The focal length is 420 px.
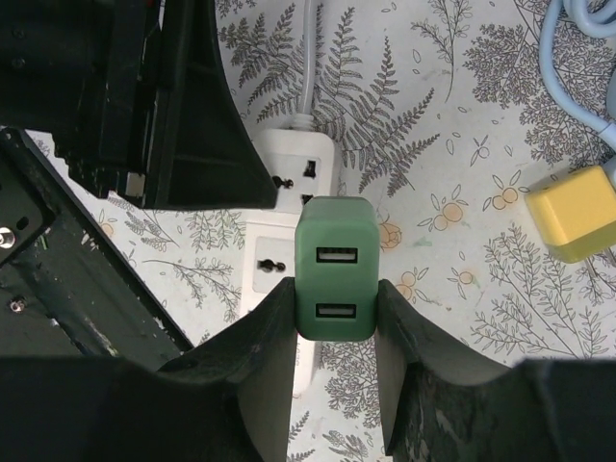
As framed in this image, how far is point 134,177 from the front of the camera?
0.167m

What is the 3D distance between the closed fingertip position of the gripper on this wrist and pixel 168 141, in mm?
90

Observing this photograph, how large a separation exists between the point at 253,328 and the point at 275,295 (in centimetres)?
2.6

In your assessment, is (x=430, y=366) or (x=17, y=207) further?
(x=17, y=207)

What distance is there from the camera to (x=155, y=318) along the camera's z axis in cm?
30.1

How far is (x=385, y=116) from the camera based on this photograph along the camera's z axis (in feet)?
0.854

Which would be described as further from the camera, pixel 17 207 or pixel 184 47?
pixel 17 207

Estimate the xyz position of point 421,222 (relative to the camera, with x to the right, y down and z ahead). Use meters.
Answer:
(0.073, -0.005, 0.262)

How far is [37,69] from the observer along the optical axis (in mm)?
151

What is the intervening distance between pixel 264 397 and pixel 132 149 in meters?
0.134

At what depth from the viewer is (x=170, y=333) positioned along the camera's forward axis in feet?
0.983

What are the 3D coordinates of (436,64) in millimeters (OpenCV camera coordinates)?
(80, -103, 252)

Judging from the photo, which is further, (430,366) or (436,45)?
(436,45)

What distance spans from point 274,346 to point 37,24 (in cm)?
14.1

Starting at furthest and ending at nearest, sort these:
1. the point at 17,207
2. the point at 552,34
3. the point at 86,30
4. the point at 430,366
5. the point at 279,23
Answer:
the point at 17,207 → the point at 279,23 → the point at 552,34 → the point at 86,30 → the point at 430,366

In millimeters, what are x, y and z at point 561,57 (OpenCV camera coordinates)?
(152, -105, 239)

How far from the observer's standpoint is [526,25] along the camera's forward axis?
0.241m

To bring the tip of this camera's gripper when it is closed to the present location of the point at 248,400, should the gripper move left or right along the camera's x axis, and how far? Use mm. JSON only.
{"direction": "left", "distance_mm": 19}

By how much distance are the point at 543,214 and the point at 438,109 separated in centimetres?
8.9

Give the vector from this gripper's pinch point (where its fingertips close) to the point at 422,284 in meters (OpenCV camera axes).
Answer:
(0.064, 0.015, 0.117)

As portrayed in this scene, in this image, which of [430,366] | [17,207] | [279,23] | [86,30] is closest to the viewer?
[430,366]

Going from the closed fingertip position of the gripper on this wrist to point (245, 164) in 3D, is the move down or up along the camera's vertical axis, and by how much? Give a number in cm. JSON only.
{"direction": "up", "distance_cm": 5.5}

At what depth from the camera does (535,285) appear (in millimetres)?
253

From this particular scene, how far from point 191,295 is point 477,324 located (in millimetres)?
194

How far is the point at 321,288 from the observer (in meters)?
0.125

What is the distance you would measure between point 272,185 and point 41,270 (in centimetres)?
19.5

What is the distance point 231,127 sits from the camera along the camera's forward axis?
0.675ft
